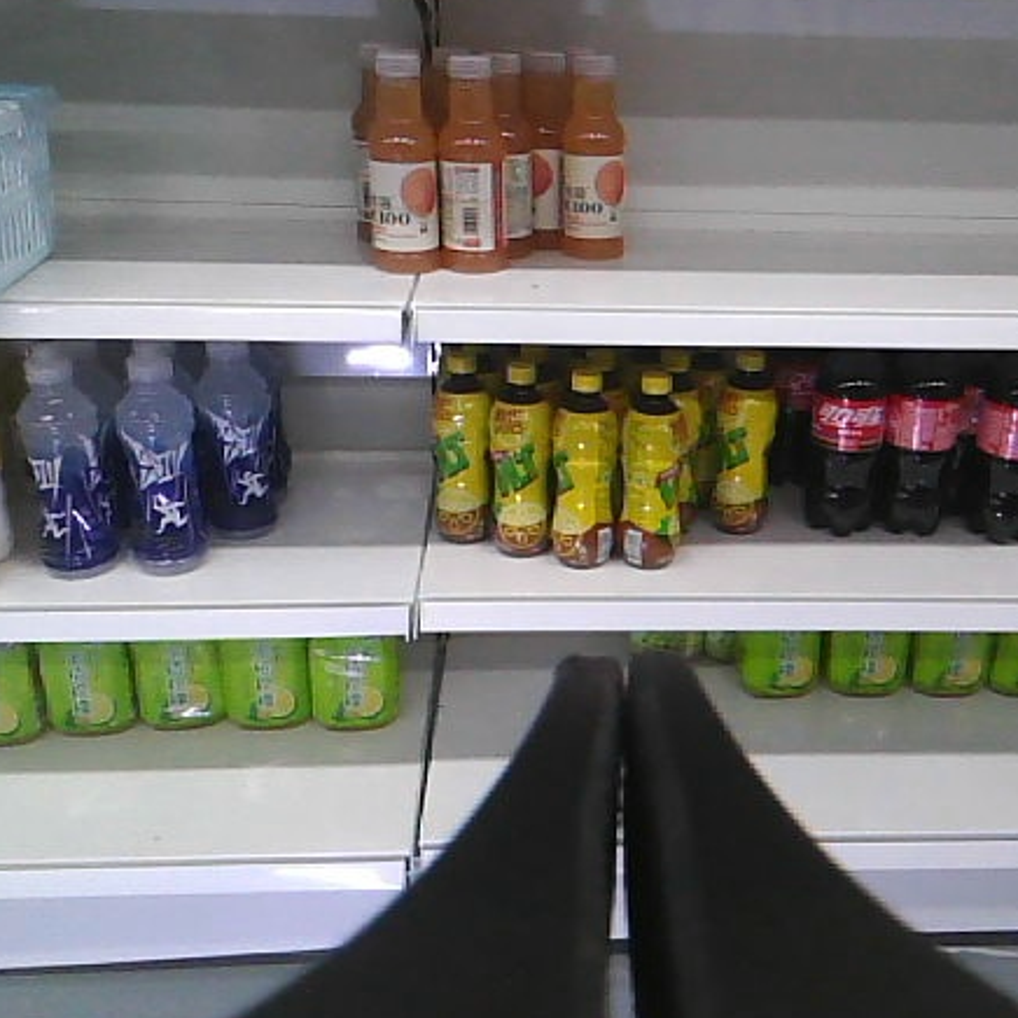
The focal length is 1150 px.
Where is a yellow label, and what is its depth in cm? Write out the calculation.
Position in the image: (745, 416)
Edges: (742, 506), (749, 389)
Size in the image = √((749 - 742)² + (506 - 389)²) = 117 px
Real size ≈ 13.3 cm
Depth = focal length · real size / size in the image = 1150 · 13.3 / 117 = 130.7 cm
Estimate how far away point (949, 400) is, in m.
1.23
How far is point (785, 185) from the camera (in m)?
1.34
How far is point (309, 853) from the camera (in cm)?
117.0
